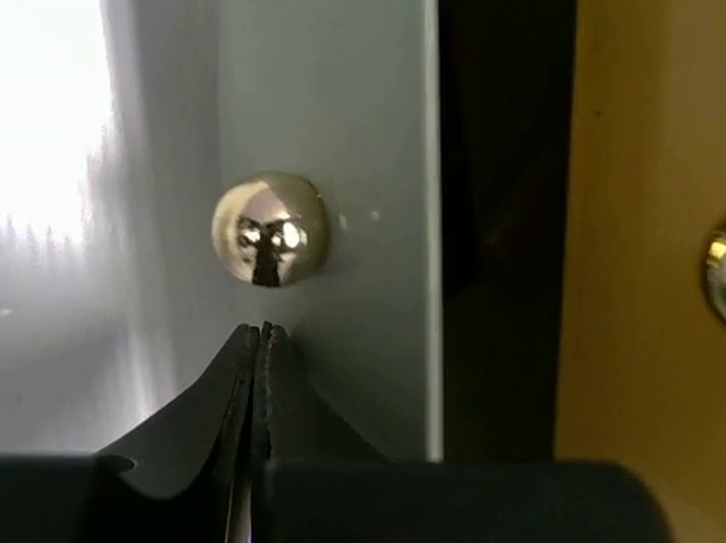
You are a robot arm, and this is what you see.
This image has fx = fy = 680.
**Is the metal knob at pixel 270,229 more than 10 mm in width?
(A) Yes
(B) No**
A

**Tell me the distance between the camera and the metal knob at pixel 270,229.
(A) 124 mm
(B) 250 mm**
A

